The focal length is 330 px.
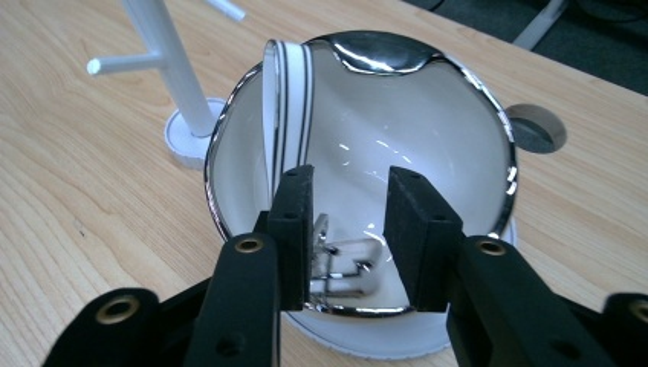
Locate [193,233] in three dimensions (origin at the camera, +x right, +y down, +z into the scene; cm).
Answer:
(-8.7, 3.4, 22.3)

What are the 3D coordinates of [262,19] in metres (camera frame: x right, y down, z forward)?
(-0.062, -0.166, 0.335)

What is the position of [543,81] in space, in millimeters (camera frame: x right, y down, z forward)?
(189, -87, 283)

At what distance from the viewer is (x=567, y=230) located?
21.7cm

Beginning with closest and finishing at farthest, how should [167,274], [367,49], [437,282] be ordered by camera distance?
[437,282]
[367,49]
[167,274]

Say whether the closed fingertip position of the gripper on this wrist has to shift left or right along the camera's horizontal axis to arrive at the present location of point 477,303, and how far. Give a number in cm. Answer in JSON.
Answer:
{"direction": "right", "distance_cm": 2.0}

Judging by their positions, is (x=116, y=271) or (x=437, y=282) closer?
(x=437, y=282)

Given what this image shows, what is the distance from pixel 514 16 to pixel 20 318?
1653 mm

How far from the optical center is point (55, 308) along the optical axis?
20.1 cm

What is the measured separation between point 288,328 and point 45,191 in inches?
8.10

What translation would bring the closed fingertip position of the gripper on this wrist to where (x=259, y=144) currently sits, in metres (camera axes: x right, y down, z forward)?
(-0.043, -0.027, 0.065)

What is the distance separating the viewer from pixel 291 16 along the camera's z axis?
33.6cm

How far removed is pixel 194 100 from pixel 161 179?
0.222 feet

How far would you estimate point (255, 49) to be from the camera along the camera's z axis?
313 mm

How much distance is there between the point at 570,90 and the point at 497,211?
224mm

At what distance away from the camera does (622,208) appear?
0.224m

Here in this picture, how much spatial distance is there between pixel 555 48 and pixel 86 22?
1.476 m

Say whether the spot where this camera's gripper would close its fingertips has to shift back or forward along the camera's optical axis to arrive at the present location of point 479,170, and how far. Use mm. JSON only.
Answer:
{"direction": "forward", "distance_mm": 33}

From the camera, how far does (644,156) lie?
24.4 cm

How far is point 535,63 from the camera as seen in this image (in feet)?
0.965

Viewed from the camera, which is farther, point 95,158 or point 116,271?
point 95,158

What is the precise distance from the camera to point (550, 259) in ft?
0.682

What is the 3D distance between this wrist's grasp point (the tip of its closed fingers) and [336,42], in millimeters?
70

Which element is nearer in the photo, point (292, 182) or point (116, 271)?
point (292, 182)

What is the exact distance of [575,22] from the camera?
1308mm

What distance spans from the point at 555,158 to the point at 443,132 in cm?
14.4

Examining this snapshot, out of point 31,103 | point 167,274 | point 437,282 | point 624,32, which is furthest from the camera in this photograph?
point 624,32
